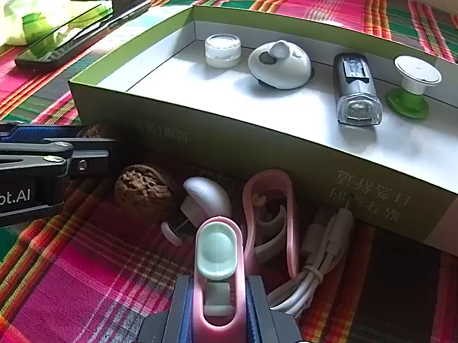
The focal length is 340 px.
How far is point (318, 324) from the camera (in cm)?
12.0
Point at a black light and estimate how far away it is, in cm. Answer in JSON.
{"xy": [355, 91], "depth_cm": 18.1}
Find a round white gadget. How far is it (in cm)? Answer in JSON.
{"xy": [279, 65], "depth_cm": 21.1}
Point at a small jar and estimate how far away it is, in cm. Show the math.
Pixel: (223, 50)
Endpoints: (204, 51), (241, 51)
Apparent size = 241 - 204 = 37 px
Physical size: about 2.7 cm
Depth = focal length * physical size / apparent size = 340 * 2.7 / 37 = 24.8 cm
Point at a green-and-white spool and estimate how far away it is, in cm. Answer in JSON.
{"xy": [413, 88], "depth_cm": 18.4}
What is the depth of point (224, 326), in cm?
10.3
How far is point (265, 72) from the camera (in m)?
0.212
